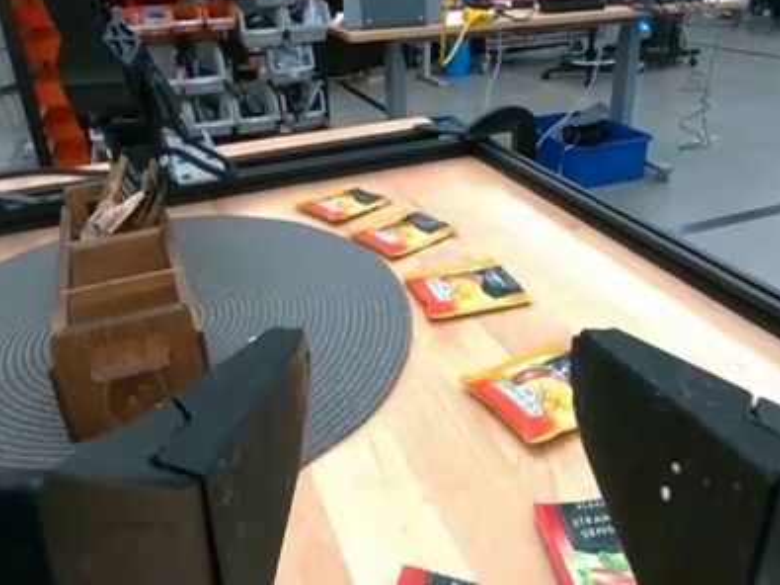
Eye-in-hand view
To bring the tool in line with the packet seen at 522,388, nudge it right.
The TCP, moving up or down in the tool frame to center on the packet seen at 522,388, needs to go 15.4 cm down.
